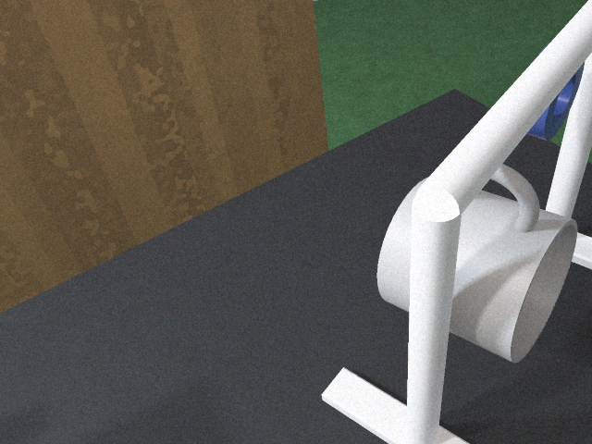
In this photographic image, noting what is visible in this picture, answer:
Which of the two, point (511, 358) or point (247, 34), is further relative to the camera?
point (247, 34)

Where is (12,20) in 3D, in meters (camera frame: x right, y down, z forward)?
(-0.371, -0.263, 0.753)

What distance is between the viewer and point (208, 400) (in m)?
0.471

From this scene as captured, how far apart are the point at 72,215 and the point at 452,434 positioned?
748mm

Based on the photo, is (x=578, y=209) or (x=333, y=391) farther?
(x=578, y=209)

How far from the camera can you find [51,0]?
0.764 meters

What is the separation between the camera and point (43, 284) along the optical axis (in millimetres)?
1005

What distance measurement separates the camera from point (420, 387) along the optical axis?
0.350m

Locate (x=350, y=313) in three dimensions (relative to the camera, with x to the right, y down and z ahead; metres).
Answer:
(0.049, 0.082, 0.516)

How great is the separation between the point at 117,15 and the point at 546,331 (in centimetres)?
69.3

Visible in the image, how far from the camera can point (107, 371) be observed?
1.651 ft

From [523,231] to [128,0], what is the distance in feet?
2.293

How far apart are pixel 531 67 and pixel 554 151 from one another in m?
0.363

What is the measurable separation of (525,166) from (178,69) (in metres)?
0.557

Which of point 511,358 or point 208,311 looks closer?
point 511,358

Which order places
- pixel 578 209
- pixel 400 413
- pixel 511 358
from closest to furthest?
pixel 511 358 < pixel 400 413 < pixel 578 209

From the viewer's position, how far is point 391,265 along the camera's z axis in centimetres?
34.7

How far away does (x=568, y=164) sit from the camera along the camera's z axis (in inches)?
18.52

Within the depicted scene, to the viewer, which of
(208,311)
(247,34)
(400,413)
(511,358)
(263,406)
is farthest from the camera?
(247,34)

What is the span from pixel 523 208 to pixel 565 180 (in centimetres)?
21.0

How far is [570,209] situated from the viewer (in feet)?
1.652

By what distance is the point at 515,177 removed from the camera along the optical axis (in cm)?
29.7

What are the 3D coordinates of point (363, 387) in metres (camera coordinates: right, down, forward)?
(0.052, 0.129, 0.449)
